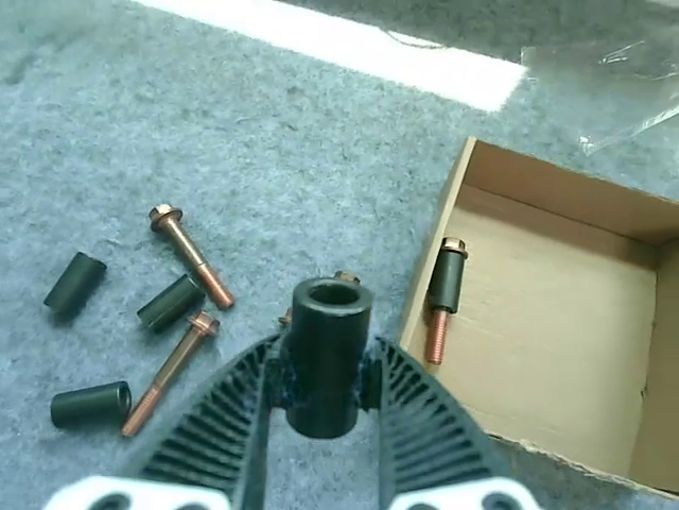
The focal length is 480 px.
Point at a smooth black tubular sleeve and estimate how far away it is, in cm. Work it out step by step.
Pixel: (326, 337)
Edge pixels: (312, 436), (332, 278)
Apparent size = √((332 − 312)² + (436 − 278)²) = 159 px
Actual size ≈ 3.7 cm
Depth = focal length × actual size ÷ apparent size = 480 × 3.7 ÷ 159 = 11.2 cm
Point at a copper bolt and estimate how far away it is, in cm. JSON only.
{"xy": [204, 326], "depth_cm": 26.6}
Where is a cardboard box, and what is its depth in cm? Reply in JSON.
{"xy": [562, 358], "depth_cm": 28.3}
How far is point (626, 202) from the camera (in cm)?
28.2
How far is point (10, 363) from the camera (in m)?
0.27
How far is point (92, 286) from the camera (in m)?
0.28
